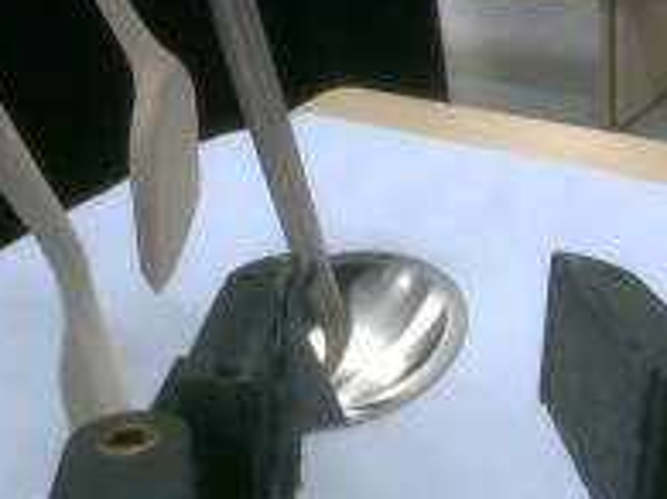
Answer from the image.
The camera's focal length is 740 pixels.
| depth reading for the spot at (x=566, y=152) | 544 mm. |
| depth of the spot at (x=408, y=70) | 1520 mm. |
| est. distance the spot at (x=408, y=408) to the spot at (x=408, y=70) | 1257 mm. |
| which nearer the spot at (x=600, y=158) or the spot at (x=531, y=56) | The spot at (x=600, y=158). |
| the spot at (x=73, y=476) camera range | 66 mm. |
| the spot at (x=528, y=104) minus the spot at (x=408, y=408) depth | 1731 mm. |
